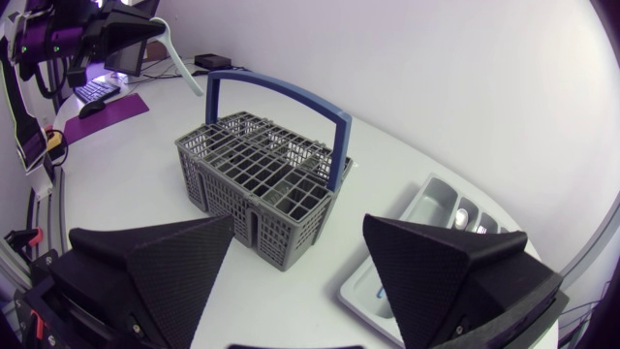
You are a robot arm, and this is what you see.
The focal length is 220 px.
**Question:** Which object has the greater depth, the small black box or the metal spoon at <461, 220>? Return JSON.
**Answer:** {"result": "small black box"}

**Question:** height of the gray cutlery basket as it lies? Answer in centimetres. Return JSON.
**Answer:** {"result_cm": 15.9}

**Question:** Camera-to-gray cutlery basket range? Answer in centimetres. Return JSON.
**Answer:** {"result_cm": 24.5}

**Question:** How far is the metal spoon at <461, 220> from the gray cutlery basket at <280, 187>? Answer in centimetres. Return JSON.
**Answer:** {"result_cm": 40.0}

